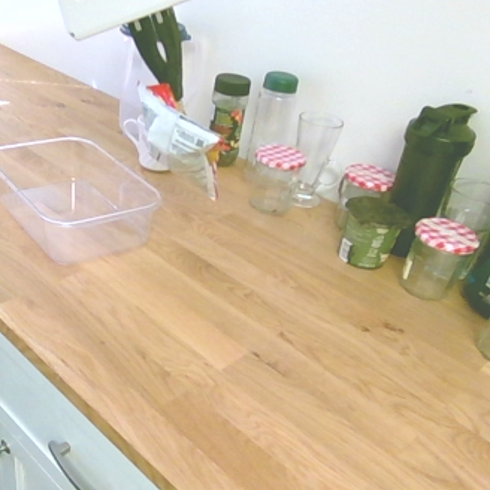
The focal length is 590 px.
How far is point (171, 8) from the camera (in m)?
0.655
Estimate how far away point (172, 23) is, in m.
0.665
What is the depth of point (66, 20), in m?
0.682
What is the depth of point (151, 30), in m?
0.663
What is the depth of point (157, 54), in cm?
67.7
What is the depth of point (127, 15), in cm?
65.5
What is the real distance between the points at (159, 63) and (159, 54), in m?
0.010
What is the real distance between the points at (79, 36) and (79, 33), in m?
0.004
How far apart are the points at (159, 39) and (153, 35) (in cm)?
0.8
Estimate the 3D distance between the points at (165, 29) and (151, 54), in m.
0.033
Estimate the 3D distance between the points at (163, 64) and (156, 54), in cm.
1.4
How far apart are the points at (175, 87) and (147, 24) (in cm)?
7.4
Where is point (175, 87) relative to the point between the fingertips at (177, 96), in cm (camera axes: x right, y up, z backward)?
-0.2, 0.4, 1.8
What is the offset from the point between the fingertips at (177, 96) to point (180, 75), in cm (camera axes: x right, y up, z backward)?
0.3, 1.8, 1.8
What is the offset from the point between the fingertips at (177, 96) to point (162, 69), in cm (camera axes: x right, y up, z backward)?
-1.8, 2.2, 2.5
